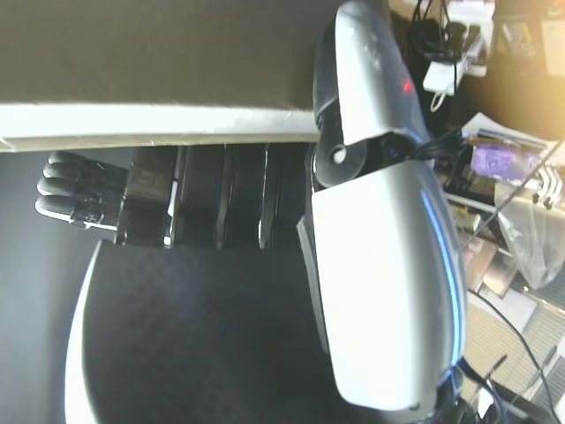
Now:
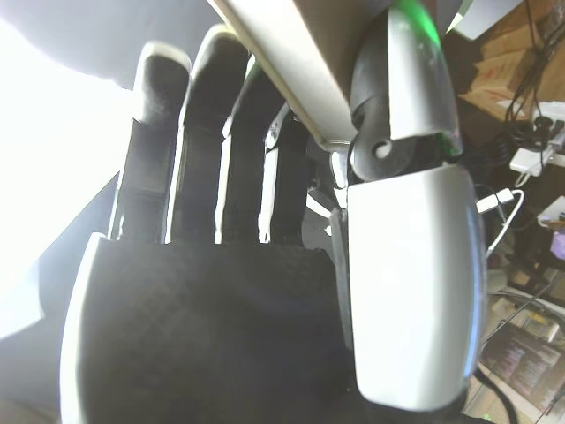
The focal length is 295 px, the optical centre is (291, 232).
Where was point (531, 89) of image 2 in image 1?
out of view
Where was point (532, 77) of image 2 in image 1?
out of view
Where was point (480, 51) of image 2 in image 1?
out of view
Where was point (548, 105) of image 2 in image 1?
[459, 6]
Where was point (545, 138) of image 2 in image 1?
[458, 47]
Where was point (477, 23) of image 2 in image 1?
out of view
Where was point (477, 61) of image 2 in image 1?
out of view
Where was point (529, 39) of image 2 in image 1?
out of view
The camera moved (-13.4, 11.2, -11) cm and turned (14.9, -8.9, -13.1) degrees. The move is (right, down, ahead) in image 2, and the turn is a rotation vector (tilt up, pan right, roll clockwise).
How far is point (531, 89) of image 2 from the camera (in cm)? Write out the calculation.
Match in image 1: out of view, so can't triangulate
Depth ≈ 78.4 cm
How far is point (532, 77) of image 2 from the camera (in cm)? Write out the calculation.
Match in image 1: out of view, so can't triangulate
Depth ≈ 79.7 cm
